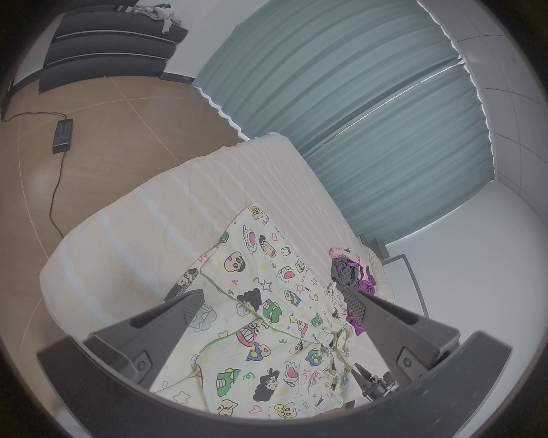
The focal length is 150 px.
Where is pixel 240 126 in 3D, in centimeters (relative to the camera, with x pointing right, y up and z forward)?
(-38.3, 107.9, 153.9)

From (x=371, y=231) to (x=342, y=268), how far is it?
164.1 cm

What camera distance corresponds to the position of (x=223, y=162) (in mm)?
397

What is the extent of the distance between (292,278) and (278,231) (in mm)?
133

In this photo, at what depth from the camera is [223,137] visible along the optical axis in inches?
49.88

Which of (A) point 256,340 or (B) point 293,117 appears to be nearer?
(A) point 256,340

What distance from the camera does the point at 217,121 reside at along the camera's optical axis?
1335 mm

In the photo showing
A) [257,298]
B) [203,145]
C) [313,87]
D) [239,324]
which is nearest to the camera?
[239,324]

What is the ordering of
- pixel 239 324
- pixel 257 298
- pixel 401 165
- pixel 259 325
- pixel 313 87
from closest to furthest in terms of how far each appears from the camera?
pixel 239 324, pixel 259 325, pixel 257 298, pixel 313 87, pixel 401 165

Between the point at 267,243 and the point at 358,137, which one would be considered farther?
the point at 358,137

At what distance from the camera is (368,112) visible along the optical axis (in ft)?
3.530

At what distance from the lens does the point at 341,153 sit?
55.32 inches

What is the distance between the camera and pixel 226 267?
0.795 feet

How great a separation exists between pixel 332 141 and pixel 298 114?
1.481 feet

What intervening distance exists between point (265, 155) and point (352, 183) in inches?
52.36

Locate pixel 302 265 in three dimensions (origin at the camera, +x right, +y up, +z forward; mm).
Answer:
(86, -138, 425)

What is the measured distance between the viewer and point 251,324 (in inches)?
8.49

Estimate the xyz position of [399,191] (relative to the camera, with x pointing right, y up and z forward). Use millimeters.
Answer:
(1512, 329, 1420)

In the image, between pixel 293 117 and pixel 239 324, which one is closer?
pixel 239 324

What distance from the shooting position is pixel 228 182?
37.0 cm

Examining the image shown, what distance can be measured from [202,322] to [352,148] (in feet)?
5.678

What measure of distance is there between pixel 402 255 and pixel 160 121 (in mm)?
2869

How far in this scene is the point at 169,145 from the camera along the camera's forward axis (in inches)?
29.66
